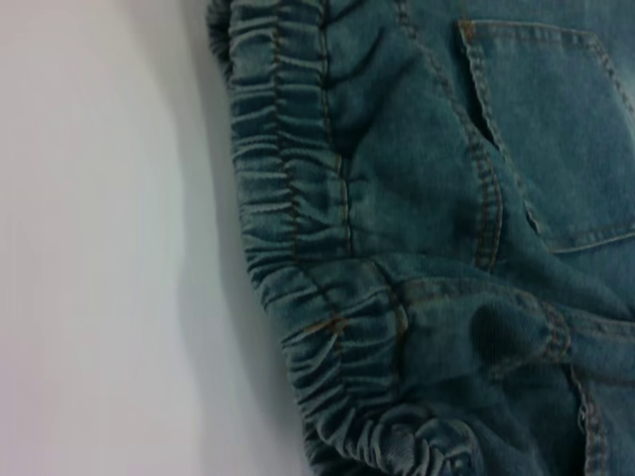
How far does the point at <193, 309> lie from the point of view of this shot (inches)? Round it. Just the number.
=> 8
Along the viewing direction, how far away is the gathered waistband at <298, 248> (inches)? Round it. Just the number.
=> 8
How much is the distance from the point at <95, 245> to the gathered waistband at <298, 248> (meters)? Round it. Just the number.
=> 0.06
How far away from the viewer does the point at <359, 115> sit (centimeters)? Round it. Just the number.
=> 21
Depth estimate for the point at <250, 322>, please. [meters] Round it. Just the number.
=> 0.20
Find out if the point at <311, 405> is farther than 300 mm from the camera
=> No.
